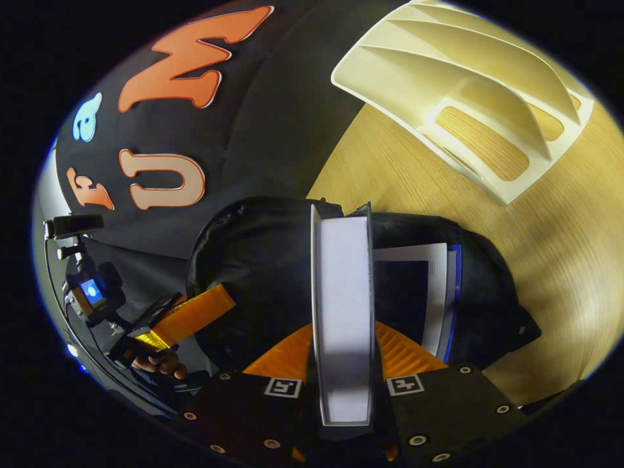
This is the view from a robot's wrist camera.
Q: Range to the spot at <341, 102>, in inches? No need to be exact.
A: roughly 17 in
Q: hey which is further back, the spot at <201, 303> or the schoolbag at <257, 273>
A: the schoolbag at <257, 273>
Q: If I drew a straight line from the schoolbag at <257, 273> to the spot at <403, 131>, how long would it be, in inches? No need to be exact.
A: roughly 14 in
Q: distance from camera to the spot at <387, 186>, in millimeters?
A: roughly 340 mm
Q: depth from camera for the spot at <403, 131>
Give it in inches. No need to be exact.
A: roughly 12 in
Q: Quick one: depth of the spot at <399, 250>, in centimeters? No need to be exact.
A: roughly 23 cm
